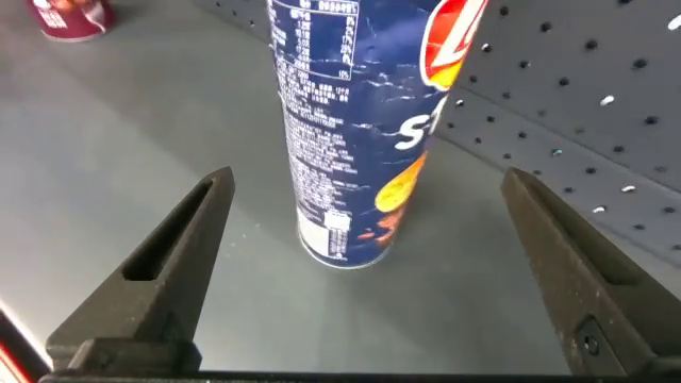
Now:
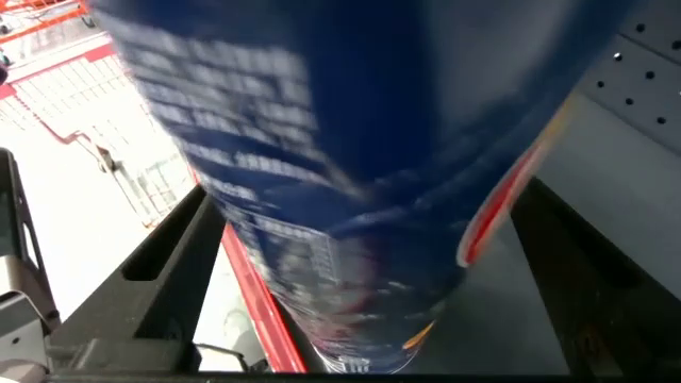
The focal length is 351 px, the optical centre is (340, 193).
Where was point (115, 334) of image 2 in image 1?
on the gripper
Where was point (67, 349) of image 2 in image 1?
on the gripper
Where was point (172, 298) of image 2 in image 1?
on the gripper
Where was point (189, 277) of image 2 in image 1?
on the gripper
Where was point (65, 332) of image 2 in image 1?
on the gripper
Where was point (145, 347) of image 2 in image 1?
on the gripper
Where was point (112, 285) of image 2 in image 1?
on the gripper
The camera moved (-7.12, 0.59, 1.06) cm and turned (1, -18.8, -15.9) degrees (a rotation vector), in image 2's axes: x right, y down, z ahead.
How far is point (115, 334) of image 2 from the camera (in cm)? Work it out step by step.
Same point in image 1: it moves with the camera, so can't triangulate
Depth ≈ 6.5 cm
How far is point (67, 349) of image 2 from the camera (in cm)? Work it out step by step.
Same point in image 1: it moves with the camera, so can't triangulate
Depth ≈ 6.2 cm
